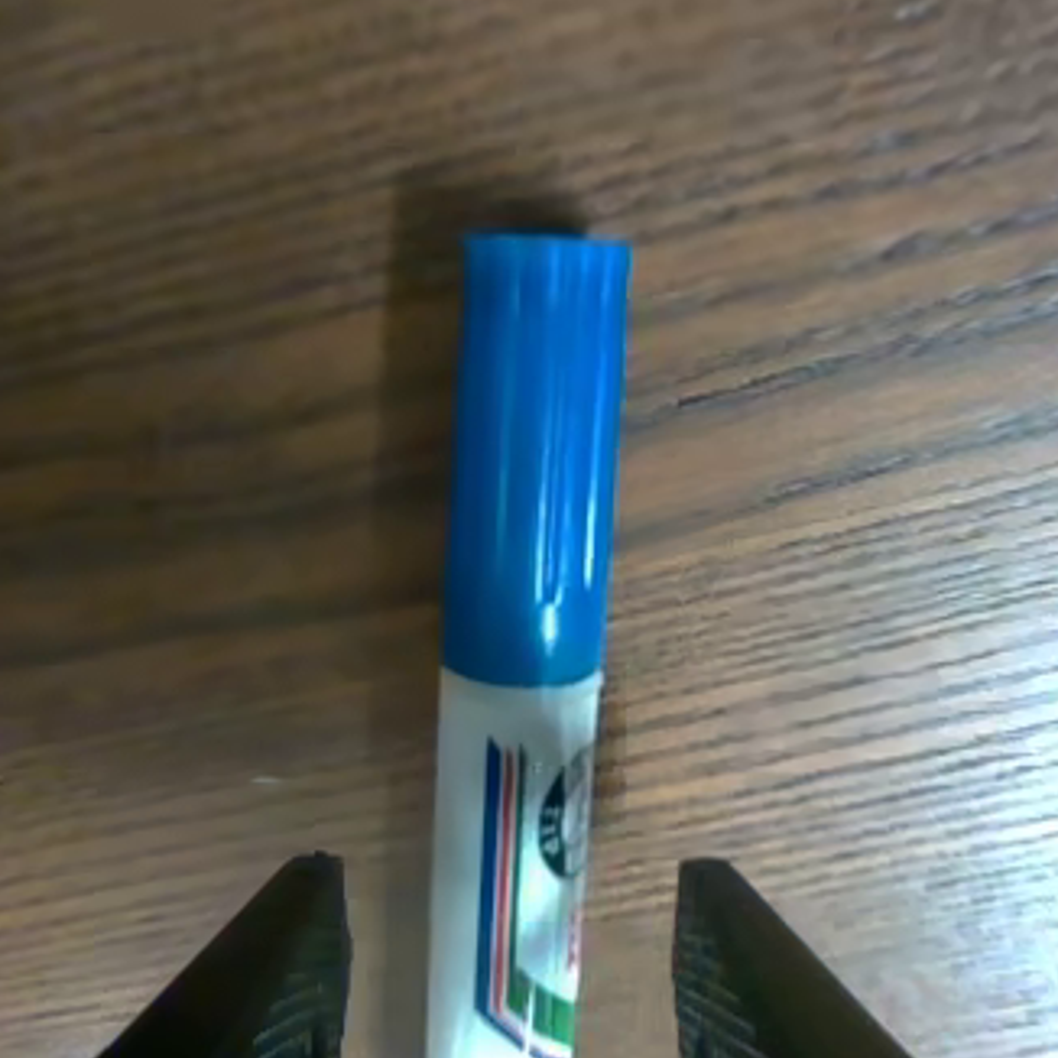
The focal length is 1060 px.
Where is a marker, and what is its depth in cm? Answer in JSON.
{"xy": [546, 280], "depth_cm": 8.6}
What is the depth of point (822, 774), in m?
0.108
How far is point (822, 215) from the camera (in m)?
0.095
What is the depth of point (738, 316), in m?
0.098
